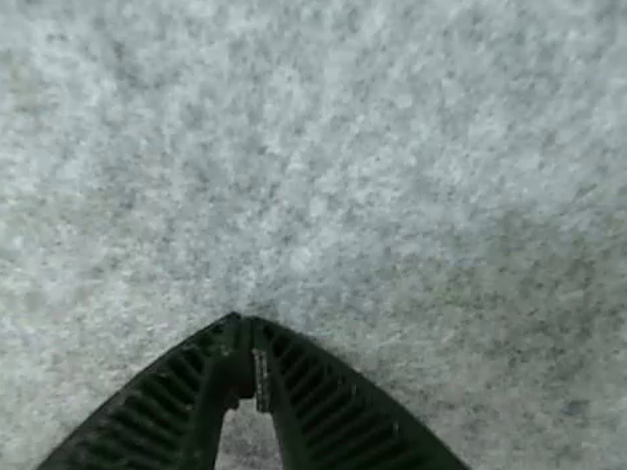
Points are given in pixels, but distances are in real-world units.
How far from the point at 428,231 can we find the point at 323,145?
0.086 feet

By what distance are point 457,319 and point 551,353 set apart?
0.022 meters

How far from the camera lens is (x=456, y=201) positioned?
0.112m

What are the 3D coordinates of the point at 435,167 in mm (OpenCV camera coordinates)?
(22, -12, 109)

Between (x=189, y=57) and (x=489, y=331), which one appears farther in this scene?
(x=489, y=331)

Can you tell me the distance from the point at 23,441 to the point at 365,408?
79mm

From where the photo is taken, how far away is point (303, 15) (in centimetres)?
9.6

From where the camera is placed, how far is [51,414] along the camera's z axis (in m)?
0.127

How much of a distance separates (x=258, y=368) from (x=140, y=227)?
34mm

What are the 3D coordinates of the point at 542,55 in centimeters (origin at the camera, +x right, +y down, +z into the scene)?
(3.8, -3.0, 10.2)

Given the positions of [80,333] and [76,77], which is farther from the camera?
[80,333]

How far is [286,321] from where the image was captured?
12.1cm

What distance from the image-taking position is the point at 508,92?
10.4cm

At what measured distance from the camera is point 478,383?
0.421ft

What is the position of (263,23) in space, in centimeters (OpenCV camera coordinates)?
(-0.8, -3.4, 9.6)

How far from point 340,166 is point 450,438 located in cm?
6.8

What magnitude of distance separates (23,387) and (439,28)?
10.7cm

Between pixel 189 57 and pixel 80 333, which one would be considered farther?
pixel 80 333

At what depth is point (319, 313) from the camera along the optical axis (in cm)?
12.0

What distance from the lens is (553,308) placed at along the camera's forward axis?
122mm

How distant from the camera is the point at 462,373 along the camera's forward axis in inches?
5.01
